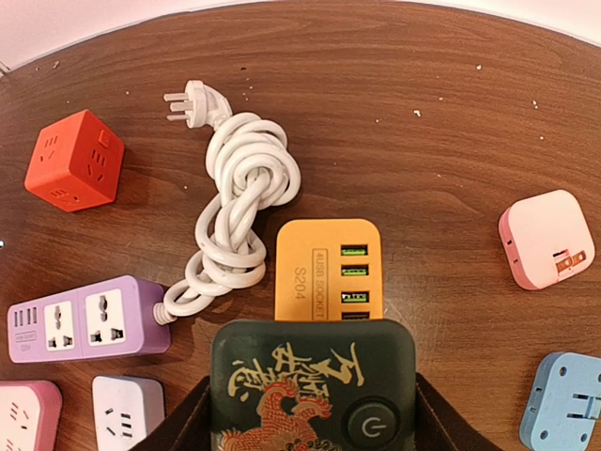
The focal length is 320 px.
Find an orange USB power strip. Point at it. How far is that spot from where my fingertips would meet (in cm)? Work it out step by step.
Where the fingertips would meet: at (310, 393), depth ≈ 9.2 cm
Orange USB power strip: at (329, 265), depth ≈ 14.3 cm
Ahead = object depth - fingertip depth = 14.3 - 9.2 = 5.1 cm
Right of the fingertips ≈ 0.9 cm
Down from the fingertips ≈ -3.5 cm
Total distance = √(ahead² + right² + down²) = √(5.1² + 0.9² + (-3.5)²) = 6.3 cm
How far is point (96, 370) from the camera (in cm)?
18.8
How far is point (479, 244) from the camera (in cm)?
18.2
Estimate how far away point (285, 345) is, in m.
0.077
